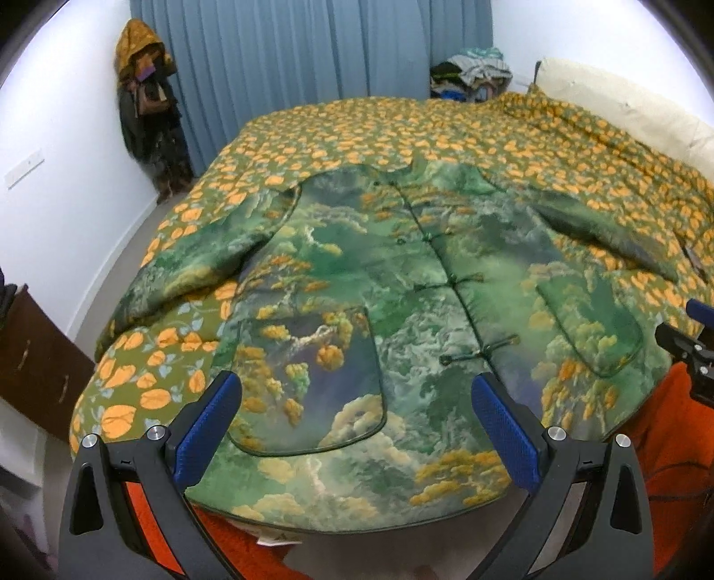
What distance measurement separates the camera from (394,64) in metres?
1.730

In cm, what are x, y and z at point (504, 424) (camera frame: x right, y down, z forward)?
(5.2, 4.5, 7.7)

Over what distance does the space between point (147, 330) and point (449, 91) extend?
2679mm

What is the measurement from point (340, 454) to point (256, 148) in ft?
3.413

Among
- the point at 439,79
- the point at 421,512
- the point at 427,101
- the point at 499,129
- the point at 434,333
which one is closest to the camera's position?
the point at 421,512

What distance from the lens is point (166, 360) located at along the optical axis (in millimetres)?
299

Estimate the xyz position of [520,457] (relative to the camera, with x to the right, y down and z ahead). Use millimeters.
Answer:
(52, 51, 63)

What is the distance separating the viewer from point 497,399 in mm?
87

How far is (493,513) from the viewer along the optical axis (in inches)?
5.50

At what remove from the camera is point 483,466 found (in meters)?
0.166

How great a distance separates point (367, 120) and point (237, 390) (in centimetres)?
124.1

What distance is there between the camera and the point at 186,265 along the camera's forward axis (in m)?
0.385

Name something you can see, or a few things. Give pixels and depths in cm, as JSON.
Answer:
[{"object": "bed", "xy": [357, 130], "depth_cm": 91.5}, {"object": "jacket", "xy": [402, 312], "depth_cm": 28.4}]

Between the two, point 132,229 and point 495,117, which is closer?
point 495,117

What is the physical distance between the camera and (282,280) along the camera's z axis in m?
0.346

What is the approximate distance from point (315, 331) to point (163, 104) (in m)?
2.251

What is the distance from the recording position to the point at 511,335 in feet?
0.797

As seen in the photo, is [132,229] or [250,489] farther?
[132,229]
